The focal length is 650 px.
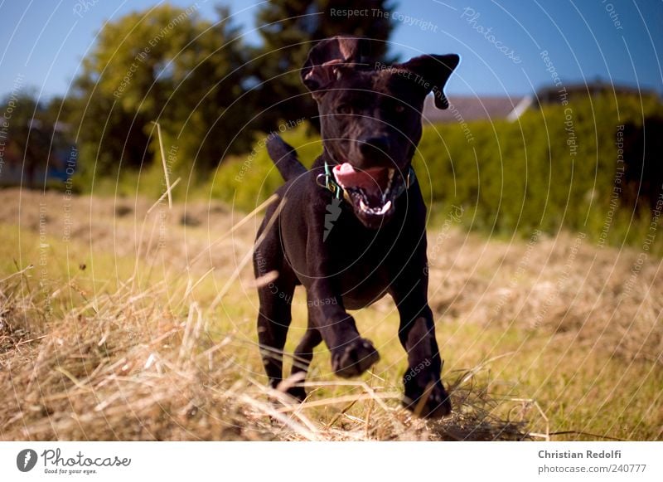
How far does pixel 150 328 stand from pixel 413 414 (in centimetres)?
131

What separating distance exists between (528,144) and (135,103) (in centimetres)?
690

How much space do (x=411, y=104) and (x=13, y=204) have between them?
7.72 metres

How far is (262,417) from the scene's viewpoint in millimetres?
3178

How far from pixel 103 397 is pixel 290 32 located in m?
8.12

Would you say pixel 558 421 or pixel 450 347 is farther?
pixel 450 347

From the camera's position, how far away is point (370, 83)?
2922 millimetres

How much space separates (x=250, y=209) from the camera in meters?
10.2

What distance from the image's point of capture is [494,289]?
760cm

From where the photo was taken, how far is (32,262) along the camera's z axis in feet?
13.3

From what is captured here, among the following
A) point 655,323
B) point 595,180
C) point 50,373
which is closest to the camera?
point 50,373

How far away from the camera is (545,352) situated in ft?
19.1

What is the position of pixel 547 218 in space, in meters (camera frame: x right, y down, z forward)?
(3.58, -0.37, 10.75)

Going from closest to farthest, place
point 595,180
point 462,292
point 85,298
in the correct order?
point 85,298
point 462,292
point 595,180

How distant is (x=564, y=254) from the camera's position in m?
8.87

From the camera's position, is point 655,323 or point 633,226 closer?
point 655,323

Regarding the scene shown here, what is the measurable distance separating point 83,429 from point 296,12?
7567mm

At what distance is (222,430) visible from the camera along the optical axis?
115 inches

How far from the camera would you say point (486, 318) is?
6.72 meters

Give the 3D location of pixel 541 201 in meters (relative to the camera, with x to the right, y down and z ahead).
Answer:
(3.58, -0.68, 11.04)

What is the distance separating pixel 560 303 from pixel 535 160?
4895mm

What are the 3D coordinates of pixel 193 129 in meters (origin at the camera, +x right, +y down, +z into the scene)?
(-2.08, -1.68, 9.75)

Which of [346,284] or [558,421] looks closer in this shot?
[346,284]
